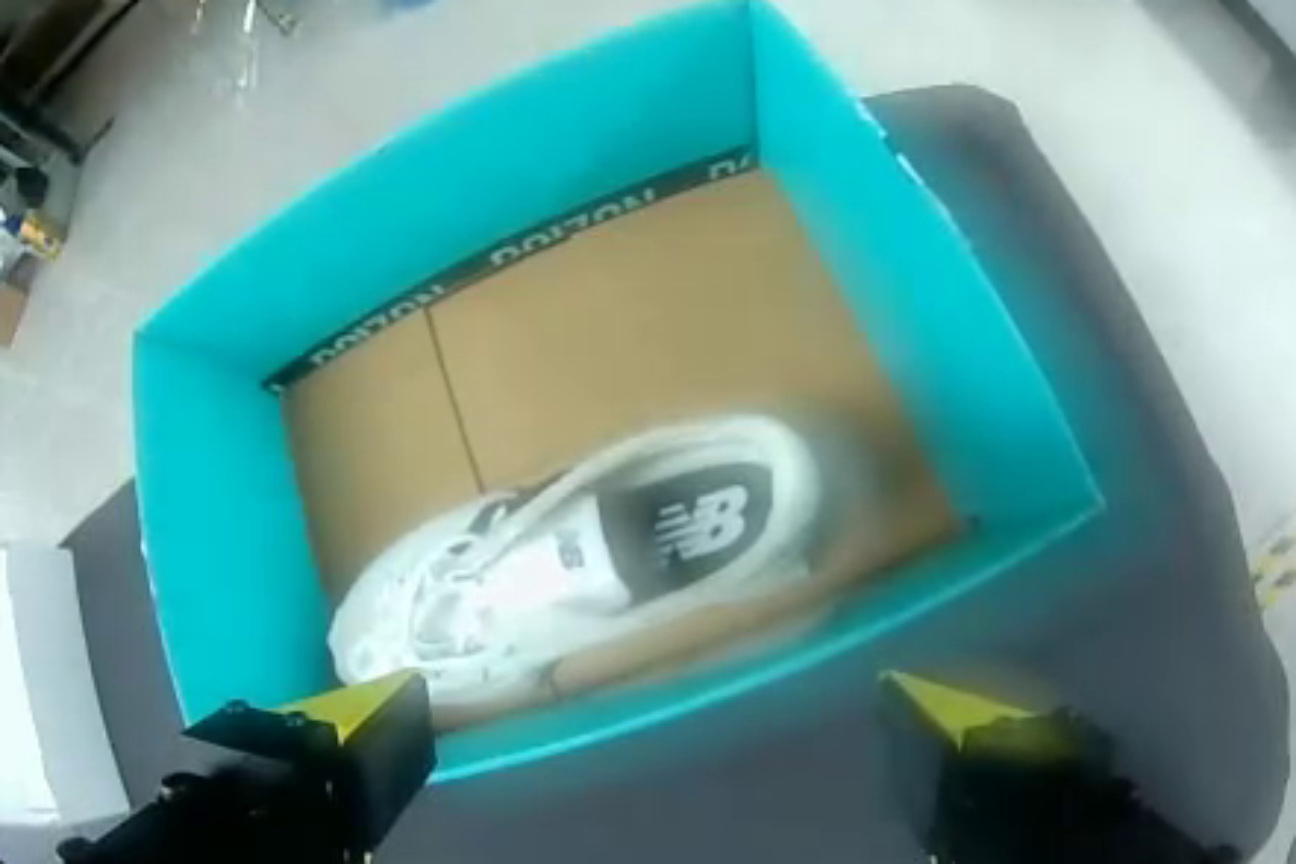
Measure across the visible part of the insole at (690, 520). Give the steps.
Physical span ≈ 5.0 cm
Opposite edges: (679, 473), (704, 576)
Span in pixels = √((704 − 679)² + (576 − 473)²) = 106 px
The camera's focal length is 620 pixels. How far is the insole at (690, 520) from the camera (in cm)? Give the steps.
Distance = focal length × physical span / span in pixels = 620 × 5.0 / 106 = 29.2 cm
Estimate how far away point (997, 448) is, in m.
0.246
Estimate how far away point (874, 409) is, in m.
0.344
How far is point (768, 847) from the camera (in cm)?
31.2
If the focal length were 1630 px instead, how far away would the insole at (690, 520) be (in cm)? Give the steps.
Distance = focal length × physical span / span in pixels = 1630 × 5.0 / 106 = 76.9 cm
